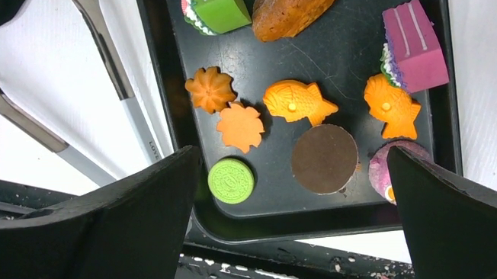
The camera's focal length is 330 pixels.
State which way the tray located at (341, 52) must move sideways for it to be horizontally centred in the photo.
Left

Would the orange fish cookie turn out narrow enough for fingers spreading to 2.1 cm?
No

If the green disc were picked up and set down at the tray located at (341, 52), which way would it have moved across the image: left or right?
Right

